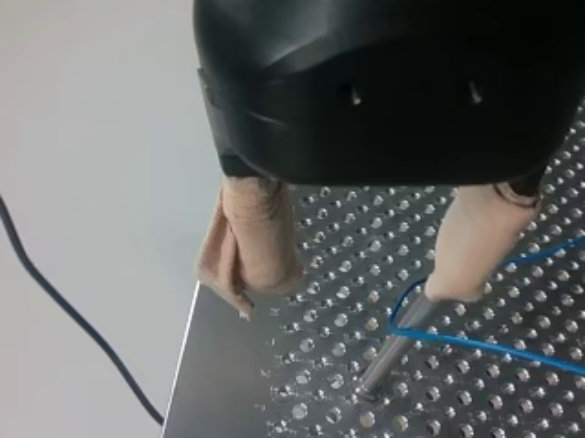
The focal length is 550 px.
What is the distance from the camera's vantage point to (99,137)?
0.422m

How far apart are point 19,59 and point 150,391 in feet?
0.957

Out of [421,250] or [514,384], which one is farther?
[421,250]

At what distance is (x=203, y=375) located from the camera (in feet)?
1.068

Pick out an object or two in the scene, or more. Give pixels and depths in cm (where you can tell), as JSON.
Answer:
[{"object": "blue cable", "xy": [532, 354]}, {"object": "metal post", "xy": [397, 342], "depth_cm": 26.3}]

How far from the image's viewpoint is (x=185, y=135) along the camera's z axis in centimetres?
43.2

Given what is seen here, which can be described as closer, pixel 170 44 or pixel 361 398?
pixel 361 398

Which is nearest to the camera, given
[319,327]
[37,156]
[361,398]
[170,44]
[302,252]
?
[361,398]

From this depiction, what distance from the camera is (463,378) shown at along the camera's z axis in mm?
340

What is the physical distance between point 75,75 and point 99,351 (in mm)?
232

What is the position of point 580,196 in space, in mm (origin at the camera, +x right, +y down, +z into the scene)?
(232, -19, 434)

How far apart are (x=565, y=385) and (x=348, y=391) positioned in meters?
0.143

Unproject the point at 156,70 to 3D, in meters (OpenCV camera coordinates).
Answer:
(-0.111, -0.122, 0.472)

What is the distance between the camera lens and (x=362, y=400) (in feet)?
1.069

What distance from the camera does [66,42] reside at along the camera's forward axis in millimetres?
474

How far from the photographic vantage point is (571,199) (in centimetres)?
43.0

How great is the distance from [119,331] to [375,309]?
159 millimetres

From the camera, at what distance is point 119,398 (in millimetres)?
318
